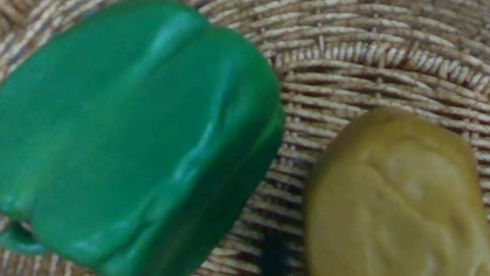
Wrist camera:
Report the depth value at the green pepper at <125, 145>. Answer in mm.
163 mm.
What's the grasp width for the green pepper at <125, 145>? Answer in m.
0.068 m.
